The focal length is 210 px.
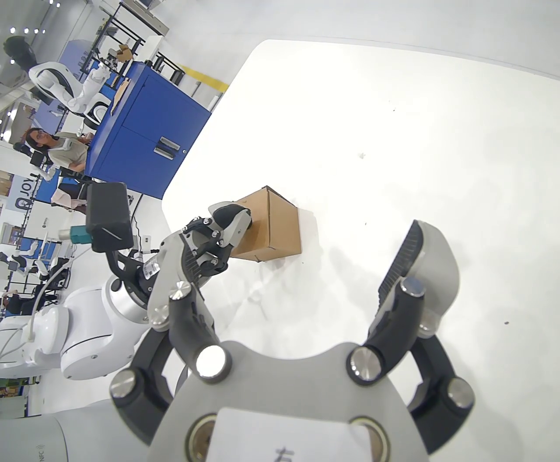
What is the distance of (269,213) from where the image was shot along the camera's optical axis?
11.30 inches

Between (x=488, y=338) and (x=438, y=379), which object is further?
(x=488, y=338)

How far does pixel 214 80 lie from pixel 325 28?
4.483ft

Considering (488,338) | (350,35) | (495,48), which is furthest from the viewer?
(350,35)

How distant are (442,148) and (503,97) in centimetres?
8.7

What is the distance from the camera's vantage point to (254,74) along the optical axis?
547mm

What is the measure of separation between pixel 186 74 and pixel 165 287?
378.5 centimetres

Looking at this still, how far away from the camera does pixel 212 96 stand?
2.23 metres

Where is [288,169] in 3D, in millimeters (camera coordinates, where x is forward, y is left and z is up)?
(390, -2, 95)

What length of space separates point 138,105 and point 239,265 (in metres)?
1.04

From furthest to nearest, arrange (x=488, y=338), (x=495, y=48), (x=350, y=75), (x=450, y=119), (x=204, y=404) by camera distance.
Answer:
(x=495, y=48)
(x=350, y=75)
(x=450, y=119)
(x=488, y=338)
(x=204, y=404)

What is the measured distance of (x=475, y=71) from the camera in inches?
9.95

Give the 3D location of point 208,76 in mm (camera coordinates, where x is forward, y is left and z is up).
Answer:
(2453, 981, 1746)

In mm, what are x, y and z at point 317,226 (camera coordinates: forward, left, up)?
(324, -47, -10)

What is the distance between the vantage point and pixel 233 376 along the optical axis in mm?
54

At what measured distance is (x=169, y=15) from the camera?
4.03 meters

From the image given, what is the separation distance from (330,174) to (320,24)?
6.535ft

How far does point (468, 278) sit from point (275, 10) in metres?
2.93

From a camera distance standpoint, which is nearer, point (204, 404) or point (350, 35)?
point (204, 404)

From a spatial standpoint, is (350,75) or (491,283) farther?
(350,75)

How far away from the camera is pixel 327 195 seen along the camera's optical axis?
0.33m

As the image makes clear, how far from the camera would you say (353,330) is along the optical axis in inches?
10.14

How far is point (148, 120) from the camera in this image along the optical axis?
99.3 centimetres
